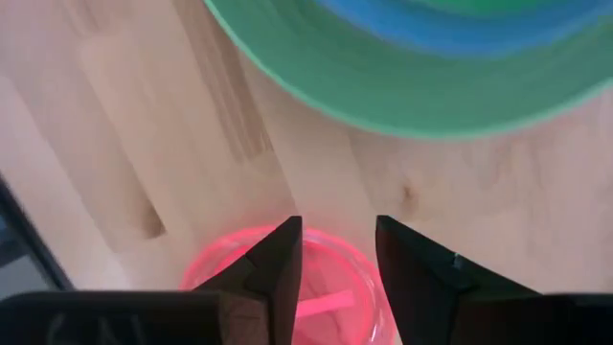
Question: Ignoring left-right and up-down, how far ahead of the fingers along the approach axis is the pink plate at (x=329, y=297) (cm)? Return JSON.
Answer: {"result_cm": 8.7}

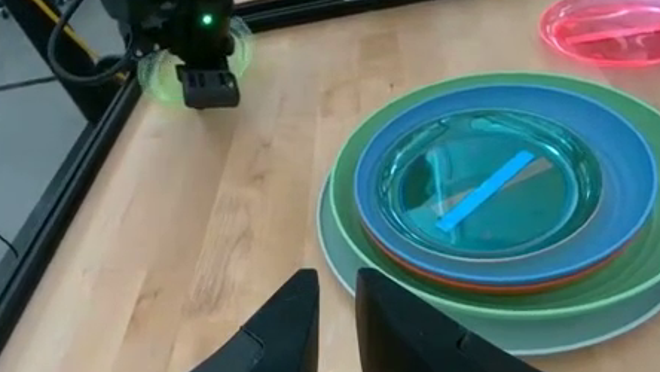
Question: Ignoring left-right and up-down, how far ahead of the fingers along the approach axis is the teal plate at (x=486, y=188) (cm)? Return JSON.
Answer: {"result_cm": 25.8}

